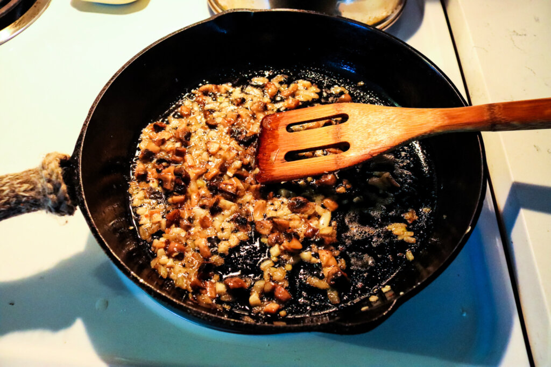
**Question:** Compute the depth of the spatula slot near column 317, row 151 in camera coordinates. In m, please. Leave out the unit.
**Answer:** 0.294

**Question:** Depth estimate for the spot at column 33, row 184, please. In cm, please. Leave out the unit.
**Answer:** 22.4

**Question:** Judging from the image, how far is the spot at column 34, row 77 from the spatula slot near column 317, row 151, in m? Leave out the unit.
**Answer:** 0.222

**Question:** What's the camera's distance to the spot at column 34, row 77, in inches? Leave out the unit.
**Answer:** 13.3

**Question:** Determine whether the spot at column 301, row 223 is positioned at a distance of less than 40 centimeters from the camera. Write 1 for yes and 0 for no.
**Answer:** 1

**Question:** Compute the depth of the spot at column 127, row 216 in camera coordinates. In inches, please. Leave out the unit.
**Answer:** 10.8

